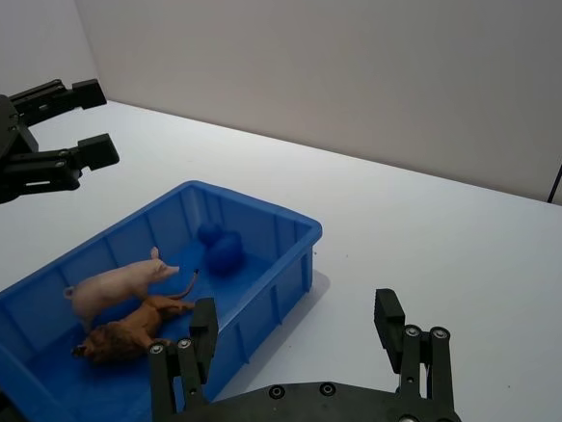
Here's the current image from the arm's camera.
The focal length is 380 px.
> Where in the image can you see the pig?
120,281
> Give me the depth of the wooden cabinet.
not in the image
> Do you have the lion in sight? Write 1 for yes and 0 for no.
1
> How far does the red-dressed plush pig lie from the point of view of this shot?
not in frame
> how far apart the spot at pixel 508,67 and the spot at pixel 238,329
41.2 cm
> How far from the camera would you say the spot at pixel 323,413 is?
10.6 cm
